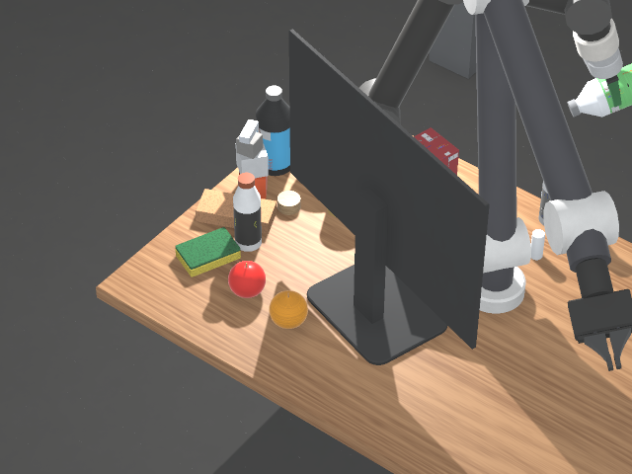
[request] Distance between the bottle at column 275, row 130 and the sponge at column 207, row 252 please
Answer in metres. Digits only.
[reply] 0.27
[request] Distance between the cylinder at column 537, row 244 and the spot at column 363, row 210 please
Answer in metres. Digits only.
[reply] 0.41
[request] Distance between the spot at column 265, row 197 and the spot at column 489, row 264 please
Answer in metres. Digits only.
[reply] 0.50
